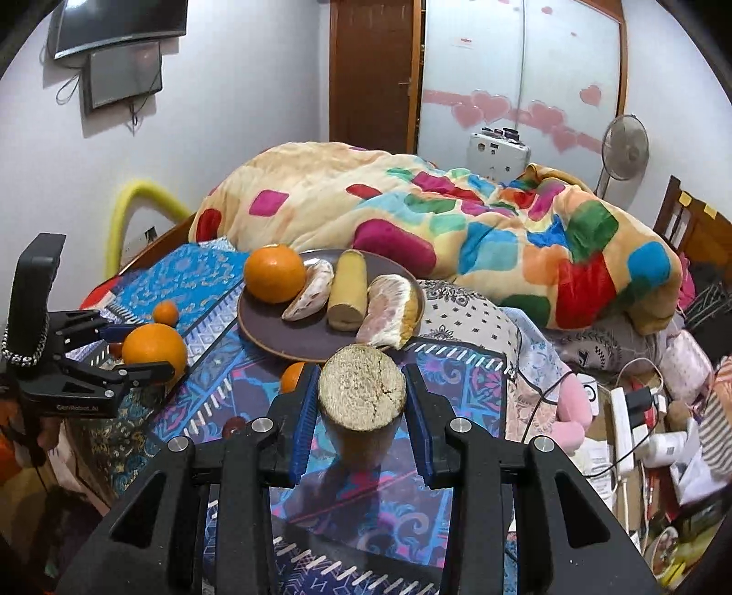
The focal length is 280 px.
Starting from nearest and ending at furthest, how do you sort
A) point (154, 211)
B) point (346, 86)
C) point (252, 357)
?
point (252, 357)
point (154, 211)
point (346, 86)

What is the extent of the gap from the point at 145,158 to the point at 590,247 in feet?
5.552

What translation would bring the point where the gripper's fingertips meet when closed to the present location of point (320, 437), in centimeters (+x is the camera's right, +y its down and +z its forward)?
(-2.9, 6.3, 6.4)

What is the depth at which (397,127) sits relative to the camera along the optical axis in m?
2.216

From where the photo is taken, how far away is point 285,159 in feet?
2.389

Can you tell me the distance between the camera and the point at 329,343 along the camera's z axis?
258 mm

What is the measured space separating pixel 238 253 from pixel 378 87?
99.28 inches

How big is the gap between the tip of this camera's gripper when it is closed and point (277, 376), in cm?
13.0

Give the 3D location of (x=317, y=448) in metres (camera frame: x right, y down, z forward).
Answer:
(-0.029, 0.105, 0.186)

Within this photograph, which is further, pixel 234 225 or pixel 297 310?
pixel 234 225

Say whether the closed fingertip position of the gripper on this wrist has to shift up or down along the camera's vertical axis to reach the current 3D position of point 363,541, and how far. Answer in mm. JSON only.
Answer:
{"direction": "down", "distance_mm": 114}

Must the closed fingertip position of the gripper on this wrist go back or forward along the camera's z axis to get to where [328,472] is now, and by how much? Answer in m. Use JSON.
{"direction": "forward", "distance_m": 0.042}

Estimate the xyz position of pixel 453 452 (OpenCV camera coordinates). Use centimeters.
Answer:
(2.7, 4.2, 6.9)

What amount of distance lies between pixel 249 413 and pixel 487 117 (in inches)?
82.56

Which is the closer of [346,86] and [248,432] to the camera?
[248,432]

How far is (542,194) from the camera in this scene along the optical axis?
68.0 centimetres

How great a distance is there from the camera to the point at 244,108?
1.449 m

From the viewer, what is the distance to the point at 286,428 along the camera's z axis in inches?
3.04

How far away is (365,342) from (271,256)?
13.0 cm

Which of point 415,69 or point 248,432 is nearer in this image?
point 248,432

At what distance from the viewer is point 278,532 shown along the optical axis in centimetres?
13.2

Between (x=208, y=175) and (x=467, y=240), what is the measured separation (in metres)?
1.546

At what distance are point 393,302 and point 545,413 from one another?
32.5cm

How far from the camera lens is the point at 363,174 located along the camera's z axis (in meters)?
0.781

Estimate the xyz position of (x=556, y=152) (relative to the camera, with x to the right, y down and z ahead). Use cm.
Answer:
(137.4, -104.4, 138.7)

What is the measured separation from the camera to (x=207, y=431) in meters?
0.186

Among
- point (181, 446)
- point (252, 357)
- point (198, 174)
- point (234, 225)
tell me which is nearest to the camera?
point (181, 446)
